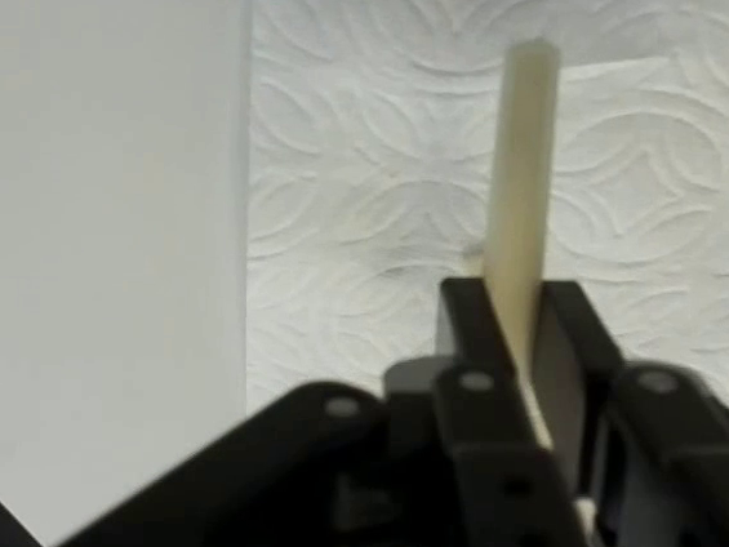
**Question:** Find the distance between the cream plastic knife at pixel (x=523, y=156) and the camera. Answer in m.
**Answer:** 0.164 meters

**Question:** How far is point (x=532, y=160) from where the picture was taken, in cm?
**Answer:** 16.5 centimeters

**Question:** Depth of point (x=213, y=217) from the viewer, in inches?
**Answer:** 10.3 inches

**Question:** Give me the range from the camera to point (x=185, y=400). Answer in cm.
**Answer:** 30.5 centimeters

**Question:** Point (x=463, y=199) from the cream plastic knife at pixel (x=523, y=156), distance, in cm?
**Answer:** 8.7 centimeters

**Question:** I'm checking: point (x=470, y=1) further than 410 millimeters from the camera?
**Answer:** No

